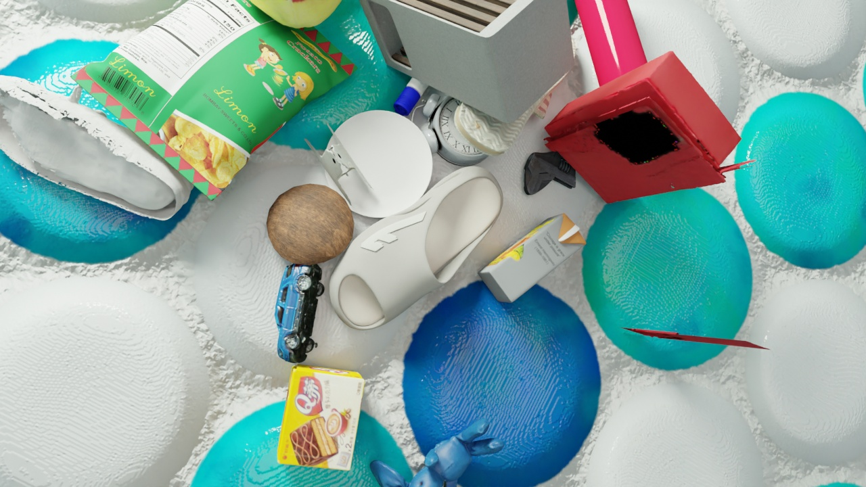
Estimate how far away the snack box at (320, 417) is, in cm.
71.7
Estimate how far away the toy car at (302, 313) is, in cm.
73.0
